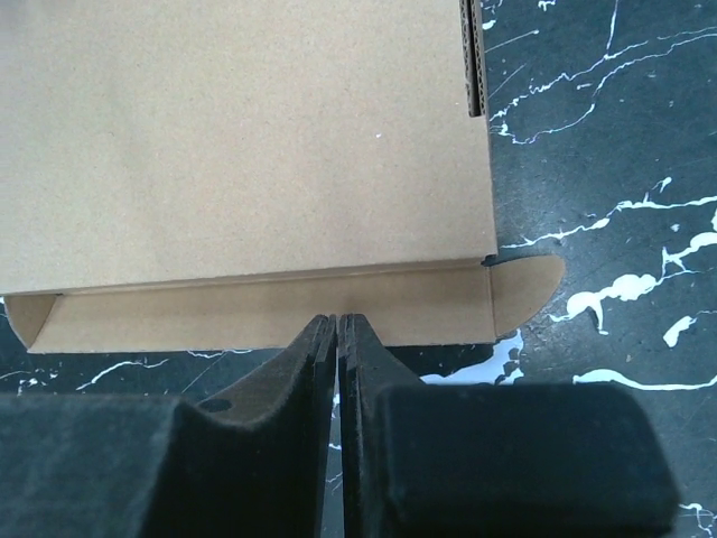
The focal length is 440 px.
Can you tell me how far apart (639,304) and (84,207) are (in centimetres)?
20.0

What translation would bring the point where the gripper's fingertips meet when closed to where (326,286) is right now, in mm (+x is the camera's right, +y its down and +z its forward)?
(-4, -12, 8)

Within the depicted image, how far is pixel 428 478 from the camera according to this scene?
0.104ft

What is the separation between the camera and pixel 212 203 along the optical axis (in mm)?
149

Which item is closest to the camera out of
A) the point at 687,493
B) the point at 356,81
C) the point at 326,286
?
the point at 687,493

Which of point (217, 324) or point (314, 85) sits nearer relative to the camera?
point (314, 85)

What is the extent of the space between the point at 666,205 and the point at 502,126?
5.9cm

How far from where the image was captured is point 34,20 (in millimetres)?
170

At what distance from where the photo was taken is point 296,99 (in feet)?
0.463

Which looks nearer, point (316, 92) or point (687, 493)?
point (687, 493)

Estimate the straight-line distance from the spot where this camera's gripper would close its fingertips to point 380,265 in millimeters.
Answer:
28

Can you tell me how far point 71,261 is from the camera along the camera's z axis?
165mm

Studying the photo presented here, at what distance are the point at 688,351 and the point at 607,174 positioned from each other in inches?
2.48

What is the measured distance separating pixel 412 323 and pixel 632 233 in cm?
7.9

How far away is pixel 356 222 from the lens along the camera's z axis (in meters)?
0.136

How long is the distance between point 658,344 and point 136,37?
210 millimetres

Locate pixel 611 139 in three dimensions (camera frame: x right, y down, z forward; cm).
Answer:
(8.4, -4.5, 14.6)

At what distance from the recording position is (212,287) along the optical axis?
0.161 metres

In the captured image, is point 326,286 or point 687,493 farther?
point 326,286

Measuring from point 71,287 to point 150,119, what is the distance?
70 mm

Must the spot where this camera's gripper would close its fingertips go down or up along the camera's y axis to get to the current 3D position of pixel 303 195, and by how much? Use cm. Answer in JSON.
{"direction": "up", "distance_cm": 4.1}

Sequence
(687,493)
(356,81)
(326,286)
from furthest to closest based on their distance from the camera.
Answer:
(326,286)
(356,81)
(687,493)

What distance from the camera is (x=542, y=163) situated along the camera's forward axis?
152mm

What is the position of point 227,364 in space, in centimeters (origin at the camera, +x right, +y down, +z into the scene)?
(-5.6, 3.9, 18.6)

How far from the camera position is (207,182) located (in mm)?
150

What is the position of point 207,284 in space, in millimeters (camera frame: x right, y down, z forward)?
(-55, 4, 161)

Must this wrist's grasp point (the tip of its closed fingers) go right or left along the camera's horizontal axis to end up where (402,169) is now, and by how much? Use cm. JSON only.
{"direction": "right", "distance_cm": 2.1}
